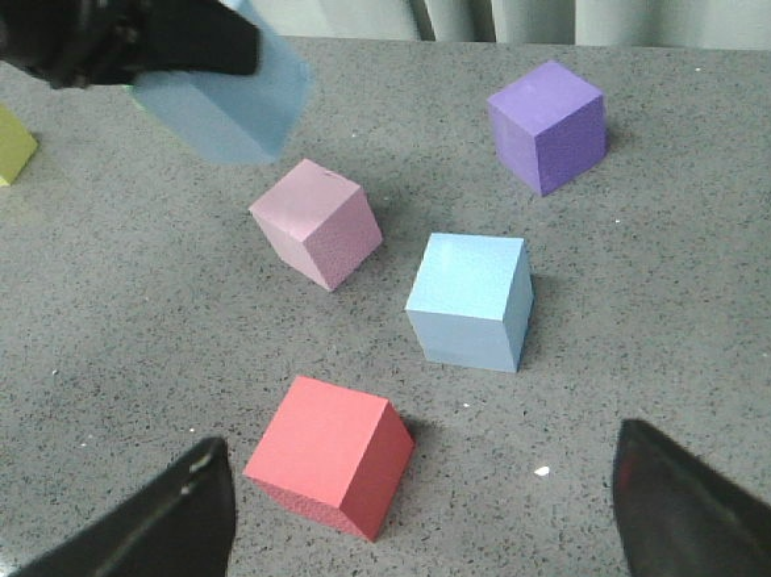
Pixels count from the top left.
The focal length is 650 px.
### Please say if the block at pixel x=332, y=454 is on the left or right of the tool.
Left.

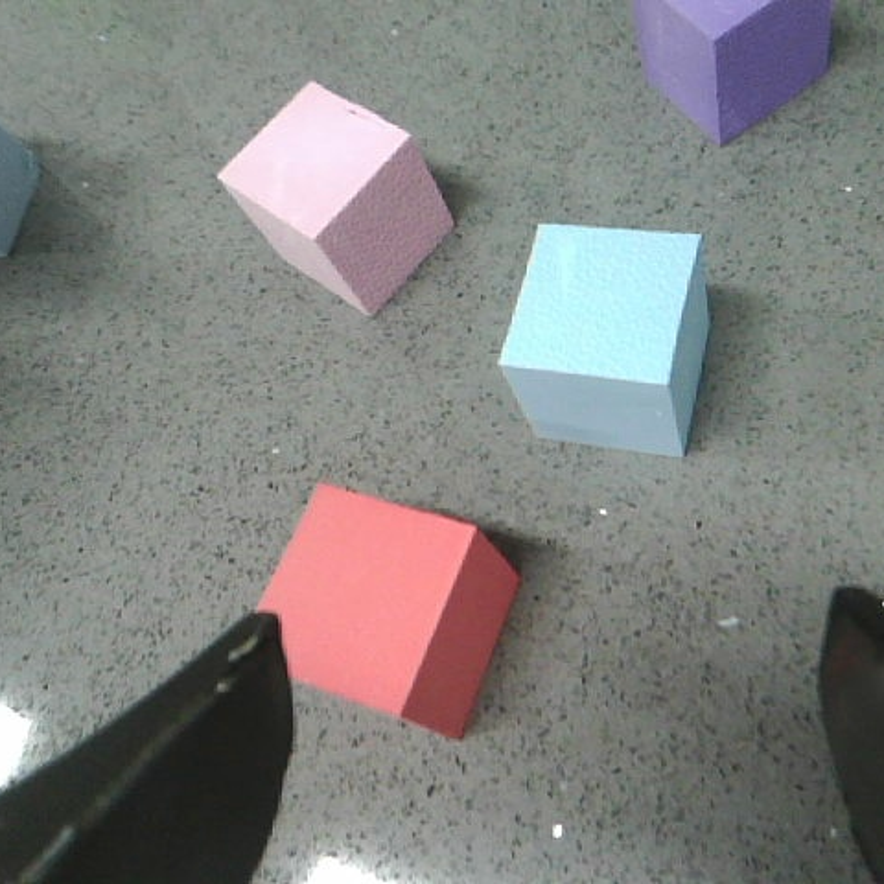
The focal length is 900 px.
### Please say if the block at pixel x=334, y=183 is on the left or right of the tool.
Left.

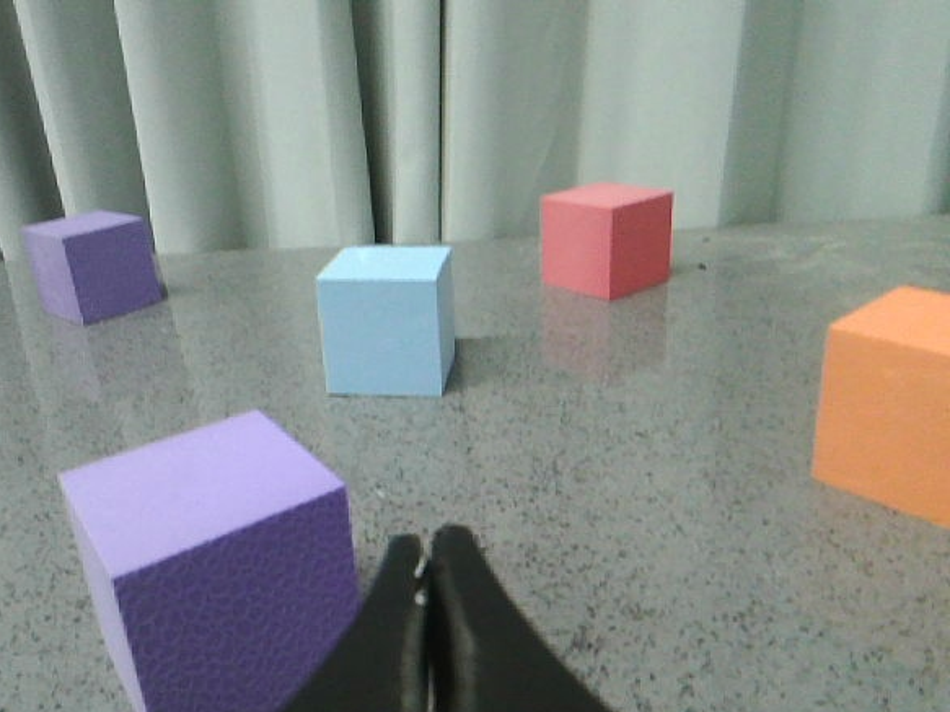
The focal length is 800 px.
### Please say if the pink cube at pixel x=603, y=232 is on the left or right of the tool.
Right.

